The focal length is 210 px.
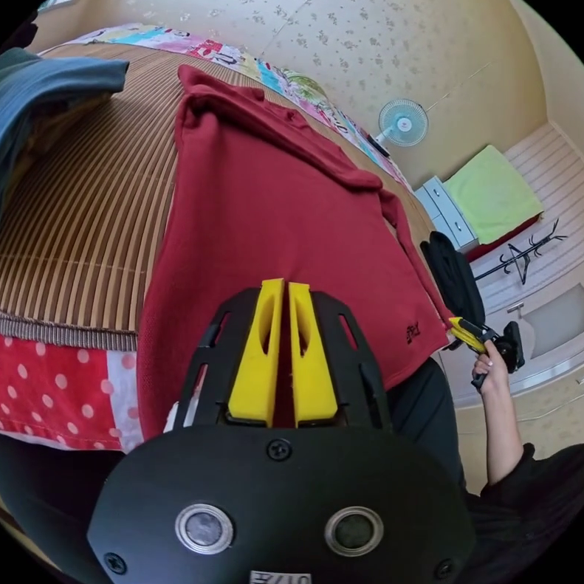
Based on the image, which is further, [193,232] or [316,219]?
[316,219]

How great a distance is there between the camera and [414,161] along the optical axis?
1.854 meters

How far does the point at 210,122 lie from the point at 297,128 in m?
0.322

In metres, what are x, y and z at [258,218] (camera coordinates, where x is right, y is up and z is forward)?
(-0.037, 0.082, 0.221)

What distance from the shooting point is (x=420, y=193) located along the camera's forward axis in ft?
7.056

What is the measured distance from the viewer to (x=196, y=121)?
0.222 metres

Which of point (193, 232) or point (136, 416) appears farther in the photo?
point (193, 232)

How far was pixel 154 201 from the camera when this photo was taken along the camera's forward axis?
0.162 m

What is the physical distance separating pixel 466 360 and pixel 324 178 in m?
2.789

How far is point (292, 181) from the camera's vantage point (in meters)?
0.300

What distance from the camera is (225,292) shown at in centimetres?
16.1

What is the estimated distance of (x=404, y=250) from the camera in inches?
20.14

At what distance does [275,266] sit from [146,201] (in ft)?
0.468

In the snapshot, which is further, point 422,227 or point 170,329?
point 422,227

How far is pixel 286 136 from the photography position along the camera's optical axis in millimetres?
326

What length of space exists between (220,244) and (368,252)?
0.857 ft

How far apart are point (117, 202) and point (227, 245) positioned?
0.115 m

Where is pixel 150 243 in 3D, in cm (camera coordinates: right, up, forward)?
(-11.7, 4.0, 14.7)

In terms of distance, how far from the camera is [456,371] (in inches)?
79.31

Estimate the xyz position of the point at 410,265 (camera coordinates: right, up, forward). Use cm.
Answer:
(26.9, 5.9, 43.0)

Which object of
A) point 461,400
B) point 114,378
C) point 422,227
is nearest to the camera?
point 114,378

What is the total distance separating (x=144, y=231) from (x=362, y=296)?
26.2 cm

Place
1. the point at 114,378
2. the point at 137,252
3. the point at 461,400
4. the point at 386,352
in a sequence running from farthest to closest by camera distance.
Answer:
the point at 461,400, the point at 386,352, the point at 137,252, the point at 114,378
